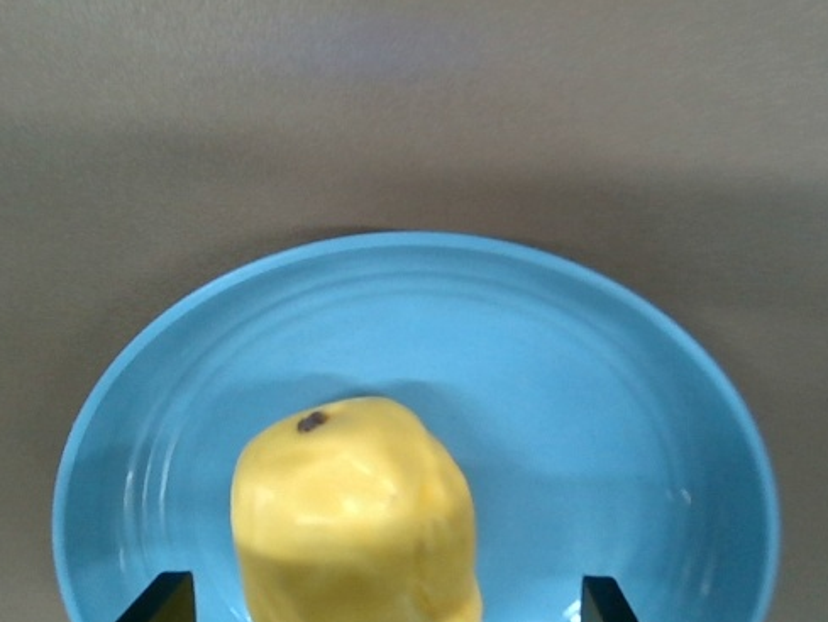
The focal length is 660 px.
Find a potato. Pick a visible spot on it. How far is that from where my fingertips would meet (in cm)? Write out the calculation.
Where the fingertips would meet: at (394, 590), depth ≈ 16.4 cm
Potato: at (353, 546), depth ≈ 14.9 cm
Ahead = object depth - fingertip depth = 14.9 - 16.4 = -1.5 cm
Right of the fingertips ≈ -0.8 cm
Down from the fingertips ≈ -1.5 cm
Straight-line distance = sqrt(ahead^2 + right^2 + down^2) = sqrt((-1.5)^2 + (-0.8)^2 + (-1.5)^2) = 2.3 cm
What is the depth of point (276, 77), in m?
0.16
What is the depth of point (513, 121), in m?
0.16
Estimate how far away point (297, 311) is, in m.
0.17
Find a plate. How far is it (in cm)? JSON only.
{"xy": [603, 436], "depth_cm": 18.3}
